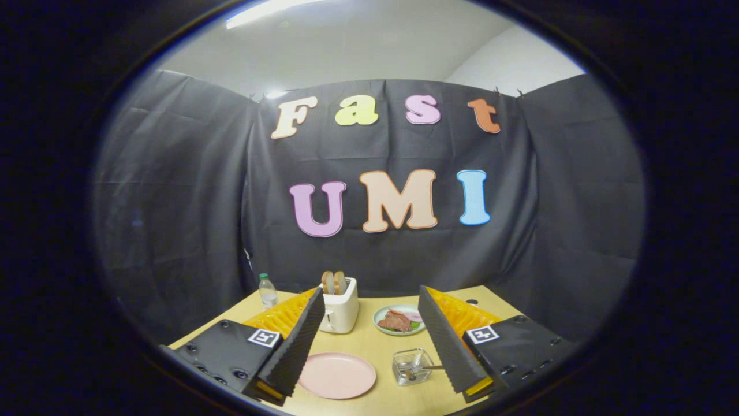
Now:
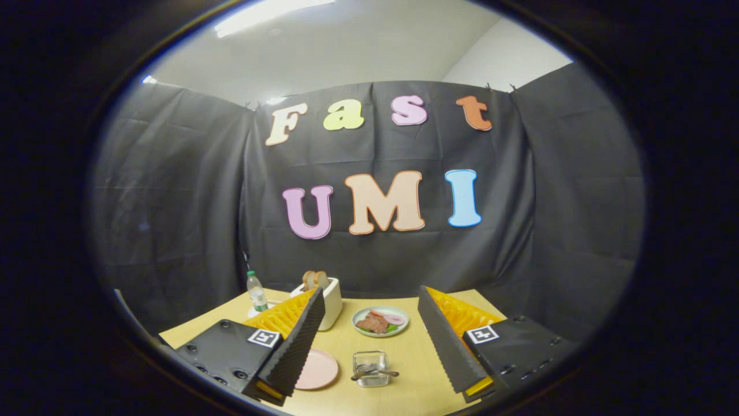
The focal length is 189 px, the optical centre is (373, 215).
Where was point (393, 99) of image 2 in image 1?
[407, 98]
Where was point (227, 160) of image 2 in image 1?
[230, 153]
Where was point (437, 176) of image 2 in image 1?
[450, 175]
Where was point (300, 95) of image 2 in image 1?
[307, 89]
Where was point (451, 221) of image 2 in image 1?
[462, 219]
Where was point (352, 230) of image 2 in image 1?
[366, 227]
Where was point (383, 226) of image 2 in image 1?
[397, 224]
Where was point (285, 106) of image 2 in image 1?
[292, 98]
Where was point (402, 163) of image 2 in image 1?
[416, 162]
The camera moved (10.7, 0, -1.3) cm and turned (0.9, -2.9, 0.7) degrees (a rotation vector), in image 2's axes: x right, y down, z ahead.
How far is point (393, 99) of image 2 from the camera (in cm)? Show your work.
In image 1: (407, 98)
Lens distortion: too large to triangulate
Depth by eye ≈ 85.5 cm
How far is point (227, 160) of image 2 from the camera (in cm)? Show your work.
In image 1: (230, 153)
Lens distortion: too large to triangulate
Depth by eye ≈ 86.0 cm
